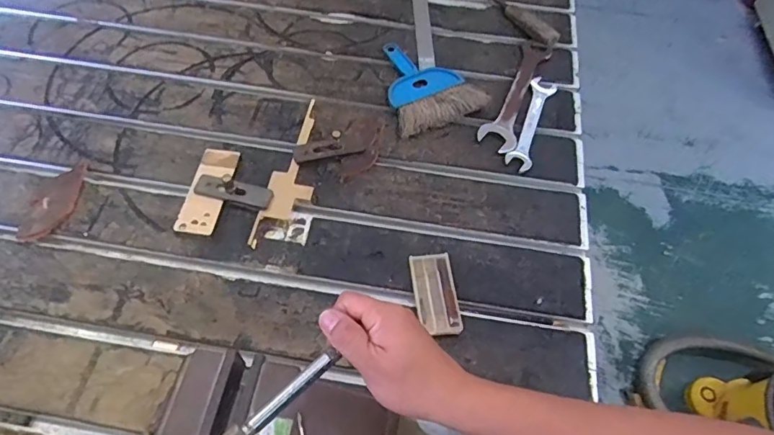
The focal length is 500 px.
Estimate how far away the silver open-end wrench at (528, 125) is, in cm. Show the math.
Edge pixels: (549, 83), (518, 173)
True size parallel to the image plane ≈ 14.1 cm
Size in the image = √((549 - 518)² + (173 - 83)²) = 95 px
Depth = focal length × true size / size in the image = 500 × 14.1 / 95 = 74.2 cm
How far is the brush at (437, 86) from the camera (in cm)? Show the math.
Edge pixels: (387, 97), (491, 98)
True size parallel to the image plane ≈ 16.1 cm
Size in the image = √((491 - 387)² + (98 - 97)²) = 104 px
Depth = focal length × true size / size in the image = 500 × 16.1 / 104 = 77.4 cm
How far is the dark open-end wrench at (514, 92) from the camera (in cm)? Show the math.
Edge pixels: (551, 47), (497, 152)
True size parallel to the image plane ≈ 18.2 cm
Size in the image = √((551 - 497)² + (152 - 47)²) = 118 px
Depth = focal length × true size / size in the image = 500 × 18.2 / 118 = 77.1 cm
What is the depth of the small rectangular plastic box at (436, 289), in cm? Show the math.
Edge pixels: (426, 255), (443, 335)
True size parallel to the image plane ≈ 9.6 cm
Size in the image = √((443 - 426)² + (335 - 255)²) = 82 px
Depth = focal length × true size / size in the image = 500 × 9.6 / 82 = 58.5 cm
